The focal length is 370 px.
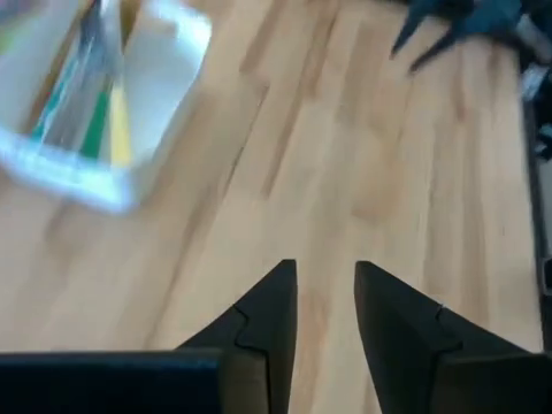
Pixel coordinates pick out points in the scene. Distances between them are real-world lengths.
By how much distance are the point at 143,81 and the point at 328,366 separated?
355 mm

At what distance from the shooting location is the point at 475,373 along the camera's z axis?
0.156ft

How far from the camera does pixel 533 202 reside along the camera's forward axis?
0.46 meters

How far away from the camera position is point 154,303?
1.047 feet

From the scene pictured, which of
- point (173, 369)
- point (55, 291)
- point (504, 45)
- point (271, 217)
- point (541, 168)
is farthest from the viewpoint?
point (504, 45)

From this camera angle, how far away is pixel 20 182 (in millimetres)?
344

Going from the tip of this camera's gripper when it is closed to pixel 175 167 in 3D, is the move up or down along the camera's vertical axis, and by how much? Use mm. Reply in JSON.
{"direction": "up", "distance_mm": 60}

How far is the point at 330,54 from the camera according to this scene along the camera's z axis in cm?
51.3

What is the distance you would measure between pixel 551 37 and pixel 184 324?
360mm

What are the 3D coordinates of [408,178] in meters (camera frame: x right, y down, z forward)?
(0.159, -0.034, 0.439)

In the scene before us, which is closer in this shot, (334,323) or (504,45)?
(334,323)

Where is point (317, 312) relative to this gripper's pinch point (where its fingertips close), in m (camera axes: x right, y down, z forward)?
(0.024, 0.077, 0.234)

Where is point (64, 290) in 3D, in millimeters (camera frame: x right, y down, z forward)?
(-172, 68, 310)

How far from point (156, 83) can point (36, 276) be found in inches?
9.22

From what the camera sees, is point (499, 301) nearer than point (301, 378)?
No

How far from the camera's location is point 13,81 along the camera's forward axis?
0.32m

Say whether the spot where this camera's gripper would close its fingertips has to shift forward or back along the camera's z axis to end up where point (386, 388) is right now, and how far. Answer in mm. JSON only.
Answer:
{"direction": "back", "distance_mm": 29}

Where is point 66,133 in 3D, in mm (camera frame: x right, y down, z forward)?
(-191, -66, 346)

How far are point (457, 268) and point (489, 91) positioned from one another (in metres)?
0.32

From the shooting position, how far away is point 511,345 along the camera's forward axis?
59mm

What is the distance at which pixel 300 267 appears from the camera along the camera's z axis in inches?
14.17

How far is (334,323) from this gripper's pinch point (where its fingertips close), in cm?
25.1

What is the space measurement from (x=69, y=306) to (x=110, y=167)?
0.407 ft

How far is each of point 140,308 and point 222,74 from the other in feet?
0.94

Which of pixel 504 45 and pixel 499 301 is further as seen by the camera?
pixel 504 45

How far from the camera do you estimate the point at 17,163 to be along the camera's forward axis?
1.005 feet

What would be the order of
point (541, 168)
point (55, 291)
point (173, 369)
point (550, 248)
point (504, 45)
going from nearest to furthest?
point (173, 369)
point (55, 291)
point (550, 248)
point (541, 168)
point (504, 45)
